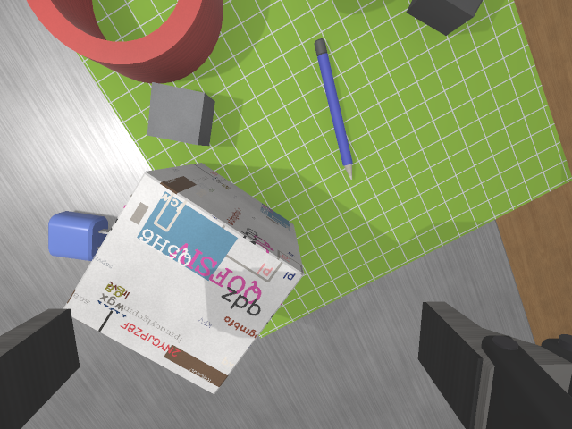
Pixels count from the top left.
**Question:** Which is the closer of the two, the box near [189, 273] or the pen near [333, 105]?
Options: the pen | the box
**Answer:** the box

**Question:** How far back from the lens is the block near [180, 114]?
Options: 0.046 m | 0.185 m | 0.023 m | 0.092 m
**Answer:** 0.185 m

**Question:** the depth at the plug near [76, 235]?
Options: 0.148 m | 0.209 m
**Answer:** 0.209 m

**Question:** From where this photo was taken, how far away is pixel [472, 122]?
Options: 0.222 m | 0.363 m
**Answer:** 0.222 m

